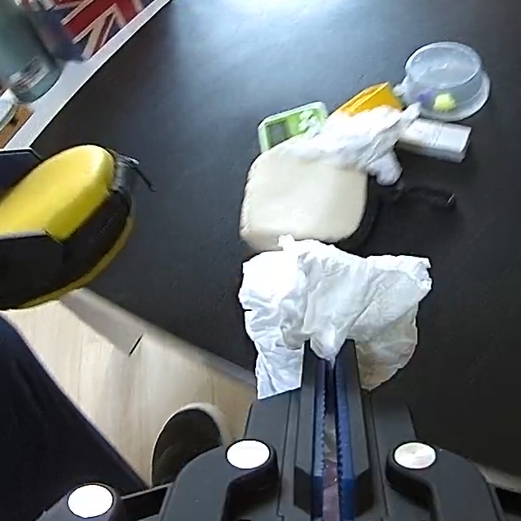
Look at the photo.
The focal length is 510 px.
Suppose a cable pulls the lidded cup and the crumpled tissue toward the lens at the same speed. Does the lidded cup arrive first? Answer: no
If this photo were turned upside down, which would then appear higher in it: the pouch or the lidded cup? Answer: the pouch
If a fog effect that thickens with distance were added to this image, which of the pouch or the crumpled tissue would stay more clearly visible? Answer: the crumpled tissue
To push the lidded cup closer to the pouch, which way in the camera image should the gripper shove it, right or left? Answer: left
Which appears later when sweeping across the photo from left to right, the crumpled tissue or the lidded cup? Answer: the lidded cup
